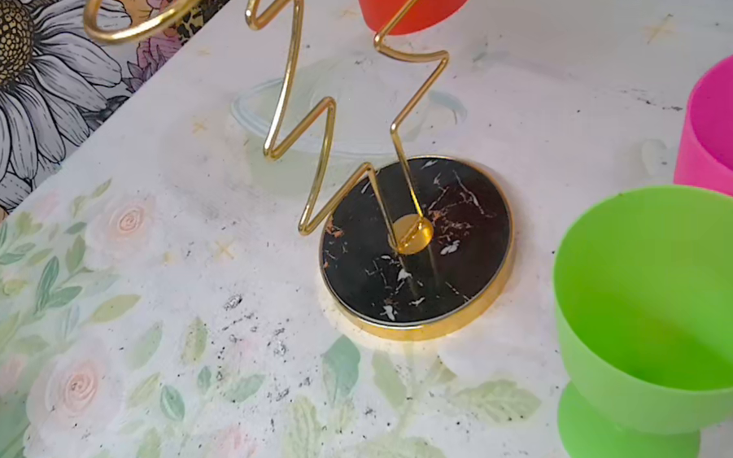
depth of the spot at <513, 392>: 37.0 centimetres
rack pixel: <447, 252>
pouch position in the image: not in frame
